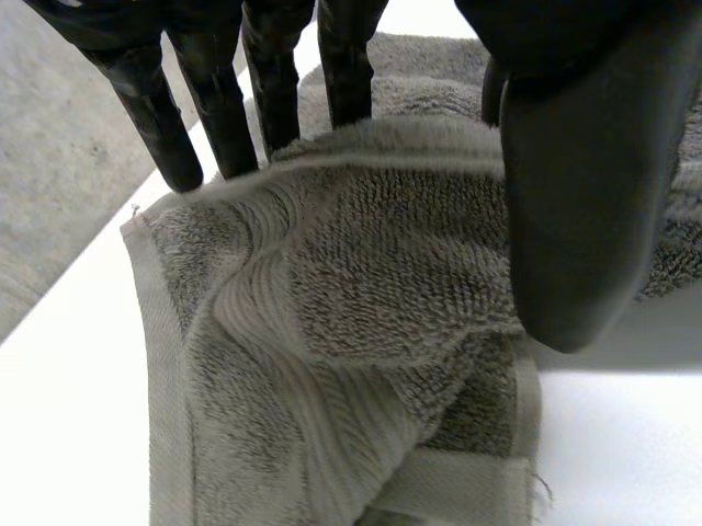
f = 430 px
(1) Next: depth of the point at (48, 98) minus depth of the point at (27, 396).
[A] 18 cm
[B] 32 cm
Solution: [A] 18 cm
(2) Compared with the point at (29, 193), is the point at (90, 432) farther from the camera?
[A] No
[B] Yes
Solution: [A] No
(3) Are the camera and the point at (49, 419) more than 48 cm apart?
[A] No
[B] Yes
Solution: [A] No
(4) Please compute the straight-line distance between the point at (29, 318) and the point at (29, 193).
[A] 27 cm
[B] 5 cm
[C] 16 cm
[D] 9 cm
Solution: [C] 16 cm
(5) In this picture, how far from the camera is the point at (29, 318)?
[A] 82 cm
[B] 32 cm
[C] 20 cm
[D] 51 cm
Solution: [D] 51 cm
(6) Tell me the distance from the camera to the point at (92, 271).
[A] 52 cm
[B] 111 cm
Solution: [A] 52 cm
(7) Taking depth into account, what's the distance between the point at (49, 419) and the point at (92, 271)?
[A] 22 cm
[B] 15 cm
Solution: [A] 22 cm
